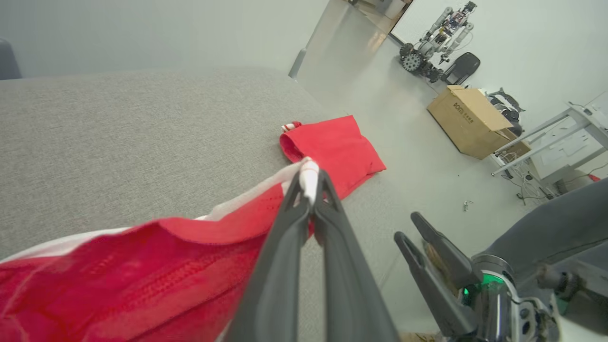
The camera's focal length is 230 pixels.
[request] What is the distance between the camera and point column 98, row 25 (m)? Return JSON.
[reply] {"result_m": 0.5}
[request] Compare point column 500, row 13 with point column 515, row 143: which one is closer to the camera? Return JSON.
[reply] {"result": "point column 515, row 143"}
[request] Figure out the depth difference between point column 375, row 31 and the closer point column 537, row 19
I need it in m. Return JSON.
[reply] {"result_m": 1.2}
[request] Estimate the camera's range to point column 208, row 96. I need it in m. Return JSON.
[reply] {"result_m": 0.4}
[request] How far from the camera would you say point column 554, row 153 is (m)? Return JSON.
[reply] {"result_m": 2.5}
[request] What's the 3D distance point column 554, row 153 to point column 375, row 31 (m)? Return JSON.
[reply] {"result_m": 2.9}
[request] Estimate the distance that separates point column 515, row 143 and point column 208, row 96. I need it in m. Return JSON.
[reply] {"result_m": 2.7}
